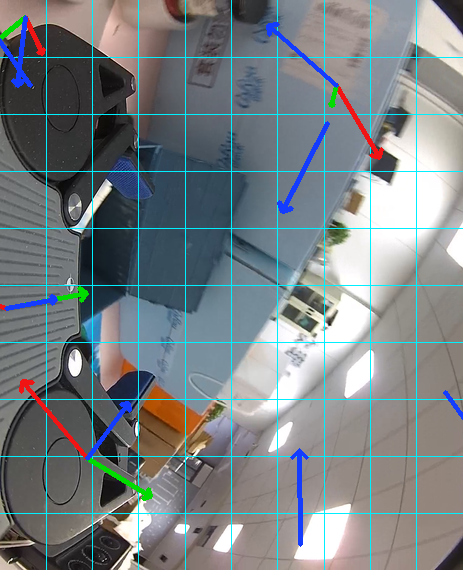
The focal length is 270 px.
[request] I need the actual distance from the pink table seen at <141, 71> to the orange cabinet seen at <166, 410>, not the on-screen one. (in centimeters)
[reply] 80.9 centimetres.
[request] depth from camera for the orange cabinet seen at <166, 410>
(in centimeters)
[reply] 73.2 centimetres.
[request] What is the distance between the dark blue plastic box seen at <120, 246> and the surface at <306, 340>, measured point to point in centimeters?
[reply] 454.1 centimetres.
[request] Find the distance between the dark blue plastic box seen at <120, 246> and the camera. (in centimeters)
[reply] 31.9 centimetres.
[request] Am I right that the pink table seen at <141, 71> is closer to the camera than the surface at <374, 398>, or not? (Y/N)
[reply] Y.
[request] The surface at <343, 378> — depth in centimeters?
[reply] 374.1 centimetres.
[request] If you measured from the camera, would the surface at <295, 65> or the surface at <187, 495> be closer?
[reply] The surface at <295, 65>.
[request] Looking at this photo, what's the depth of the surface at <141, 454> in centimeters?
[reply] 80.7 centimetres.
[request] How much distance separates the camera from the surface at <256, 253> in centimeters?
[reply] 34.2 centimetres.
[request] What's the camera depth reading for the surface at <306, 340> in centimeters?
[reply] 441.2 centimetres.
